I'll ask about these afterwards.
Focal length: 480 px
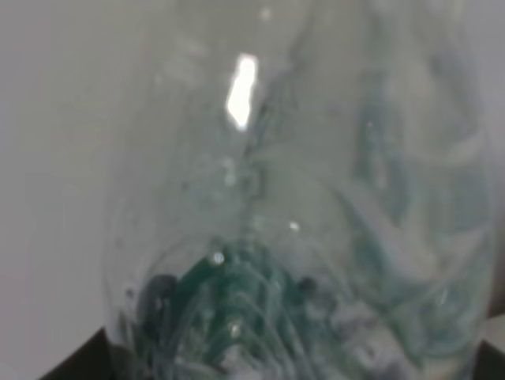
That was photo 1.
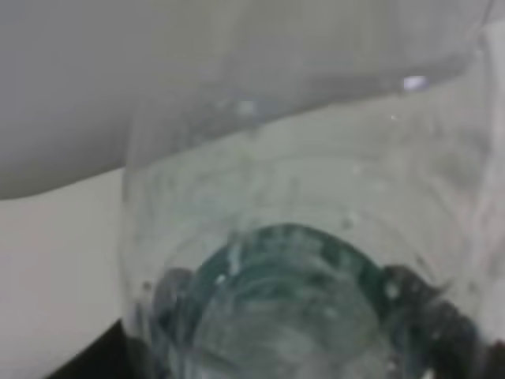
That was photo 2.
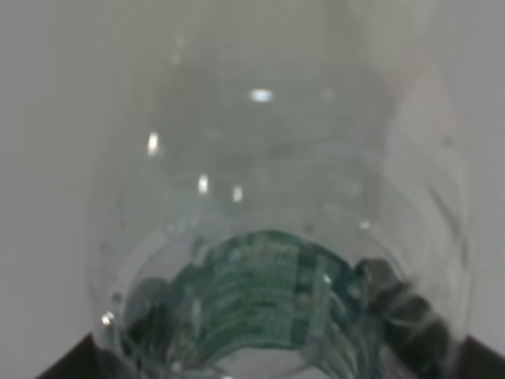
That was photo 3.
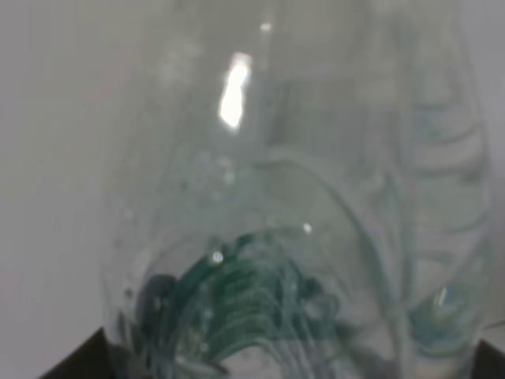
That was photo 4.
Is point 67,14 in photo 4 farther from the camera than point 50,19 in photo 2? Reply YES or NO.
YES
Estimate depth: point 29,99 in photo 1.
24.9 centimetres
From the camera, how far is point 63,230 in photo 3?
30.9 centimetres
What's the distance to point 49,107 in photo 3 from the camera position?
29.9 centimetres
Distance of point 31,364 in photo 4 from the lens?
27.4 centimetres
